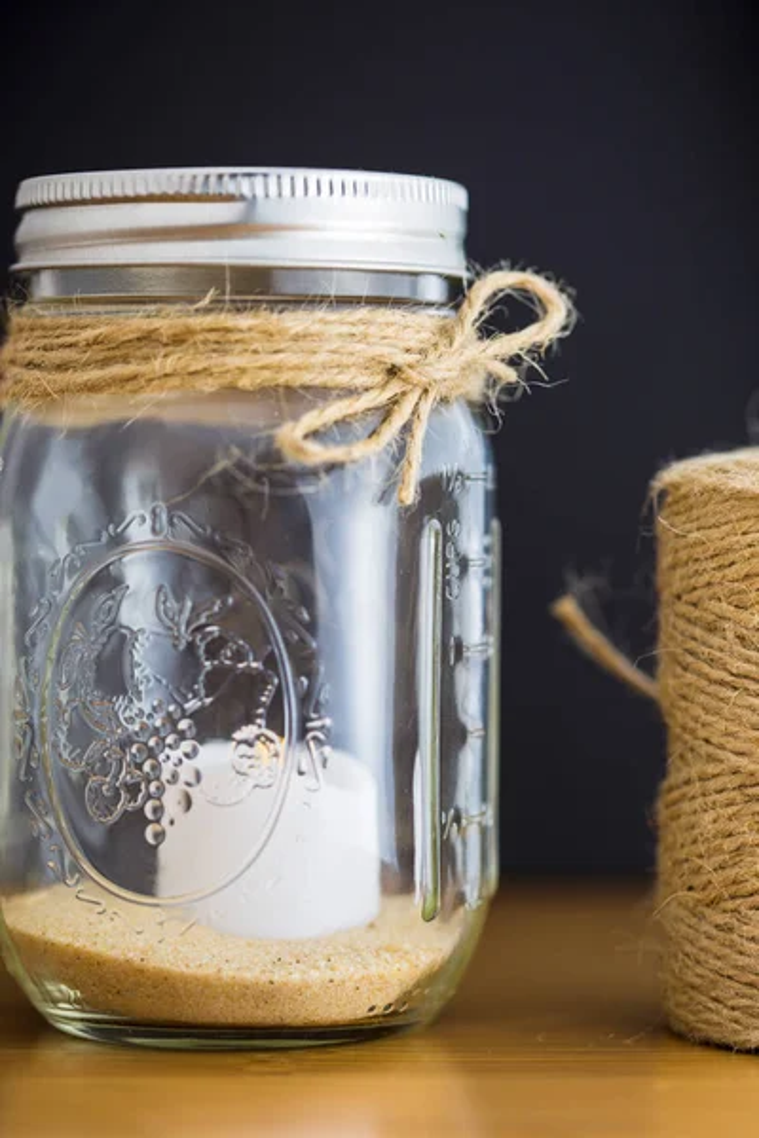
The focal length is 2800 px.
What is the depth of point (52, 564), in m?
0.461
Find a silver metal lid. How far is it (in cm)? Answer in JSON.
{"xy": [243, 220], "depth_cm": 44.2}
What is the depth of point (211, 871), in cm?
44.6
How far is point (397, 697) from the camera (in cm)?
45.8
